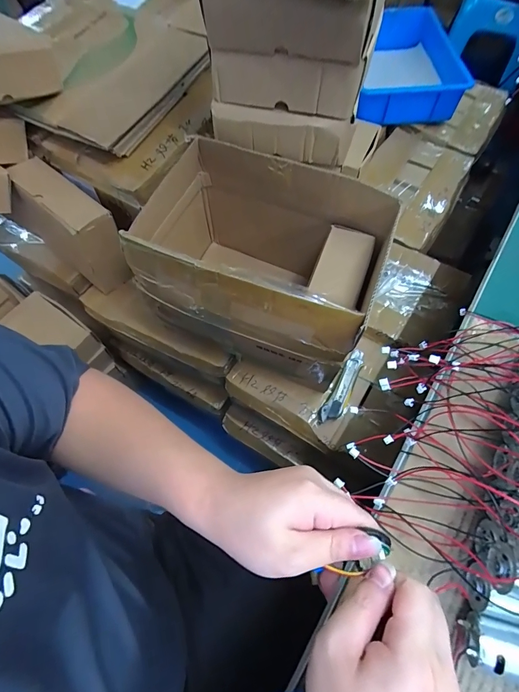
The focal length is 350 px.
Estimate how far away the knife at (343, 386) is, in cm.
64.6
